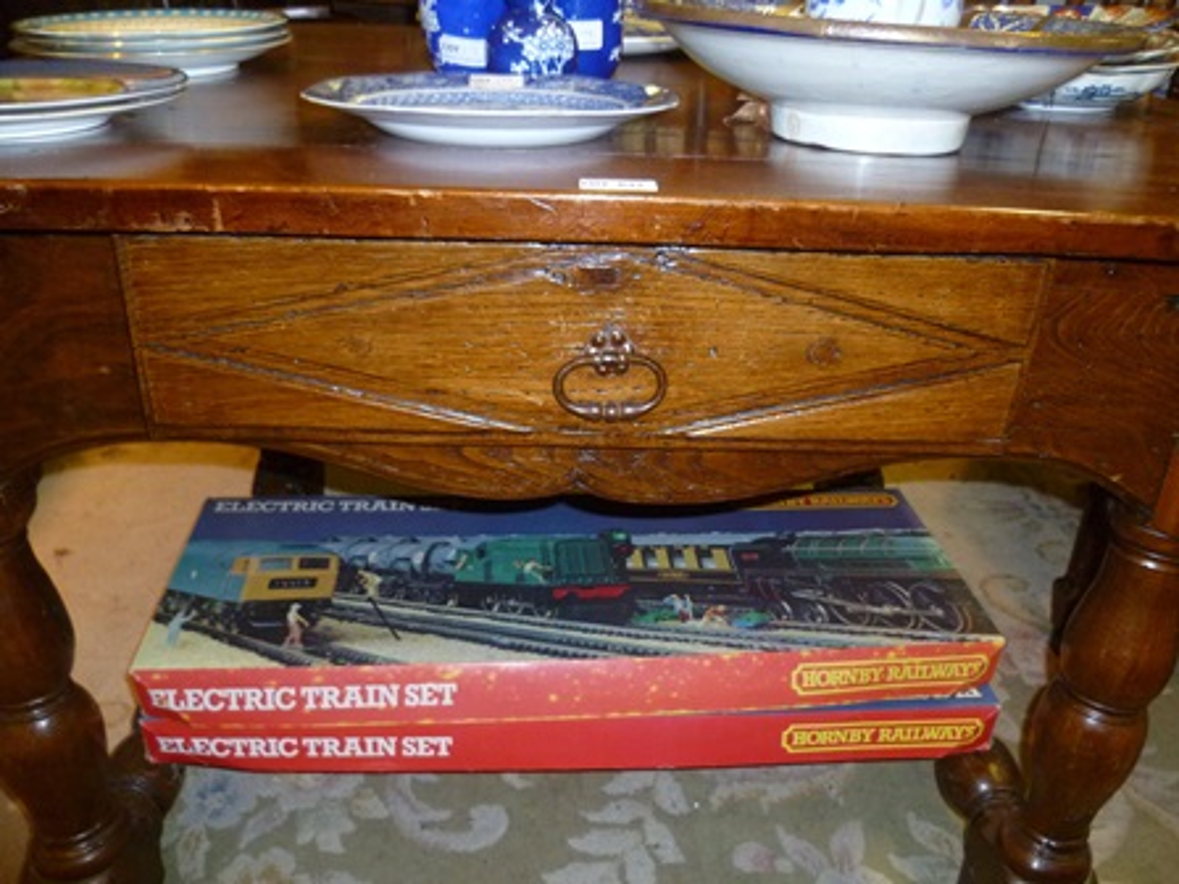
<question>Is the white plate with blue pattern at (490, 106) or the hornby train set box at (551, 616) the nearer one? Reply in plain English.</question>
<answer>Of the white plate with blue pattern at (490, 106) and the hornby train set box at (551, 616), the camera is closer to the white plate with blue pattern.</answer>
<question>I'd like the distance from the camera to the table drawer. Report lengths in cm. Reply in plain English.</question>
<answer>From the lens, the table drawer is about 91.6 cm away.</answer>
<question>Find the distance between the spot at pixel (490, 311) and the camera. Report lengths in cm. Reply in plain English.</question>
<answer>In camera coordinates, the spot at pixel (490, 311) has a depth of 90.6 cm.</answer>
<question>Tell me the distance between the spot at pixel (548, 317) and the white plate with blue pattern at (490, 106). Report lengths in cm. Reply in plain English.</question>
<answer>Straight-line distance, the spot at pixel (548, 317) to the white plate with blue pattern at (490, 106): 13.4 cm.</answer>
